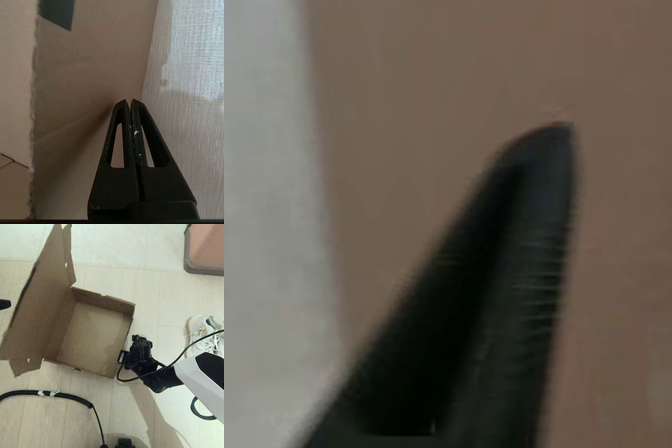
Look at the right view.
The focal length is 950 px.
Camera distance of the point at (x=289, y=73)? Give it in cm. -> It's 60.1 cm away.
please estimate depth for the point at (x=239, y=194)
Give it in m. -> Depth: 0.613 m.
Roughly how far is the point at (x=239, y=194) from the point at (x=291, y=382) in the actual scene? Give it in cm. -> Looks like 12.0 cm.
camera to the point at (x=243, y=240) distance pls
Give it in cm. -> Roughly 61.7 cm from the viewpoint.
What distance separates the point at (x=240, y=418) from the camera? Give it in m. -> 0.628 m or so.
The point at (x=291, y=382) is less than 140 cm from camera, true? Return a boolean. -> true
